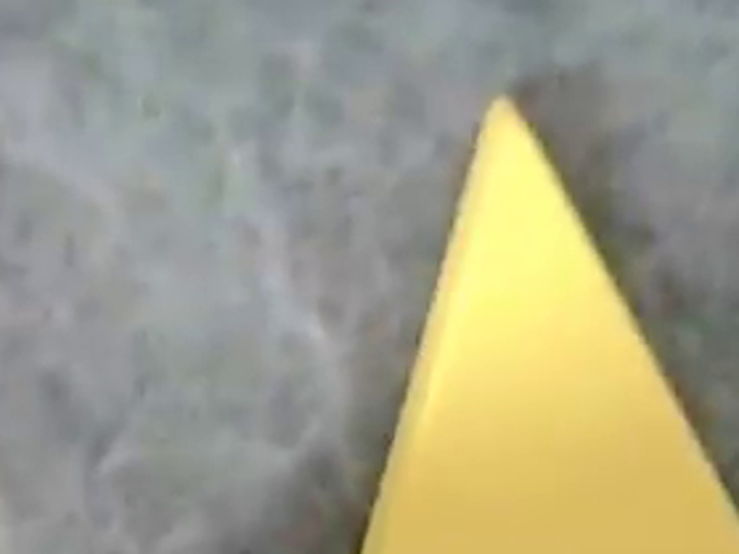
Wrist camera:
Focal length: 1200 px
The 3D distance between the point at 658,319 and the point at 382,319 comes to 2.4 centimetres.
The point at 539,510 has a depth from the camera of 10.9 centimetres.
The depth of the point at 658,319 is 10.6 centimetres.
From the viewpoint of this photo, the point at 382,319 is 10.8 centimetres away.
Measured in 3D, the distance from the point at 170,385 to the point at 178,17 is 3.2 centimetres.
Along the camera's viewing axis, the point at 292,284 is 10.7 centimetres out.
